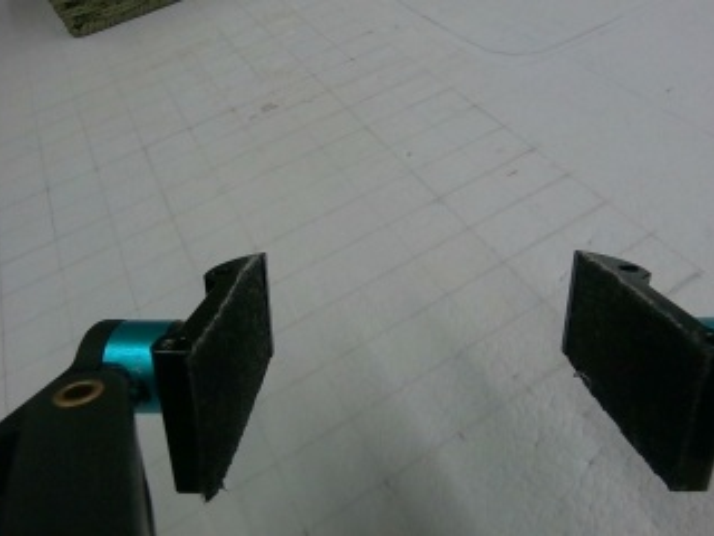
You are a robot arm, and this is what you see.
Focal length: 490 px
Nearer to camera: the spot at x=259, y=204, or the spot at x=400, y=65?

the spot at x=259, y=204

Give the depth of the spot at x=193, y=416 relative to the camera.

approx. 6.9 centimetres

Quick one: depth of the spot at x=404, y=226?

approx. 18.2 centimetres

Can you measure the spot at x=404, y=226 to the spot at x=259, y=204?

approx. 6.3 centimetres

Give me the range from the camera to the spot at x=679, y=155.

approx. 18.4 centimetres

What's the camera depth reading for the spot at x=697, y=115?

approx. 19.7 centimetres

